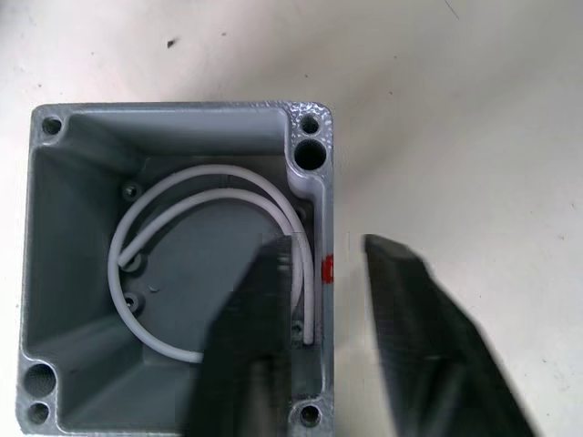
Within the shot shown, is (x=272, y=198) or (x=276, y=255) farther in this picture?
(x=272, y=198)

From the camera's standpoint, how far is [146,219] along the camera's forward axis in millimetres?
114

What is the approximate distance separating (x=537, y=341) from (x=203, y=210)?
11.7 cm

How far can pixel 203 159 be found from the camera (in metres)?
0.116

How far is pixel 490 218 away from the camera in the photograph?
0.119 meters

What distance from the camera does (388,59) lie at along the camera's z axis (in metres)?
0.125

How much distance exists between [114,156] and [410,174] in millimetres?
92

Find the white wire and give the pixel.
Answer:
[196,195]

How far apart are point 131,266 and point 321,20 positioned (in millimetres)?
107

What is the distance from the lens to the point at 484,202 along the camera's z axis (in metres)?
0.119

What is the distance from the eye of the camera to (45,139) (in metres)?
0.084

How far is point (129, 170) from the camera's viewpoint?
111 mm

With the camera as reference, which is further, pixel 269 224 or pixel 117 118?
pixel 269 224

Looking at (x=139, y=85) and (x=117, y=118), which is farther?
(x=139, y=85)

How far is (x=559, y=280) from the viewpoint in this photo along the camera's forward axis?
0.117m

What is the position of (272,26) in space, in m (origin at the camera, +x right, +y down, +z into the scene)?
(-0.007, -0.069, 0.129)

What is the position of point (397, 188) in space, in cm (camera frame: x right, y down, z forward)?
(3.5, -0.9, 12.0)
